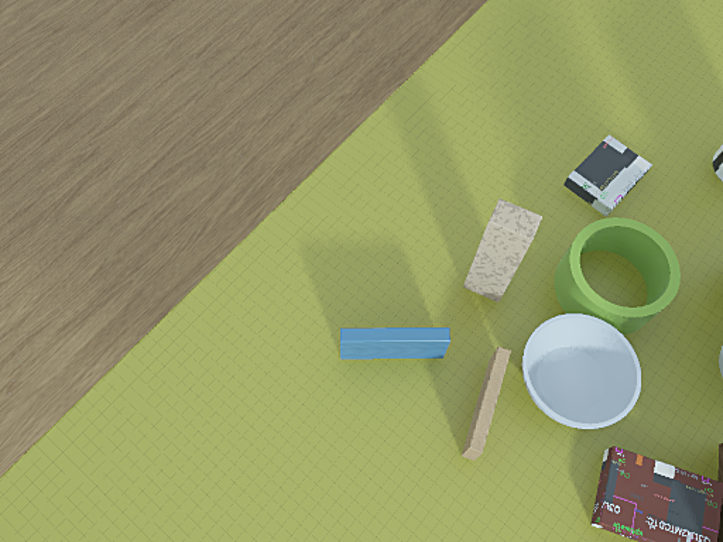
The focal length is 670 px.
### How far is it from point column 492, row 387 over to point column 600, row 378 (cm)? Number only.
10.5

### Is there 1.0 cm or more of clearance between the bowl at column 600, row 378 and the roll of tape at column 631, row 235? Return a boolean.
False

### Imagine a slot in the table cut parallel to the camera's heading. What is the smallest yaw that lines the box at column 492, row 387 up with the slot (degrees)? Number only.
18

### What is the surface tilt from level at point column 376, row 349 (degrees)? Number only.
90

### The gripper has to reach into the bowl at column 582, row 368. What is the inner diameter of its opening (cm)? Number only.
8.8

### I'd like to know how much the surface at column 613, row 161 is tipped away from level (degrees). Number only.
0

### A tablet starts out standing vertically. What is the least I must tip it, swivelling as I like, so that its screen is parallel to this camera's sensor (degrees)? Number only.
66

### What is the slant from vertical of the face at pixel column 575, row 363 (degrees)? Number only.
90

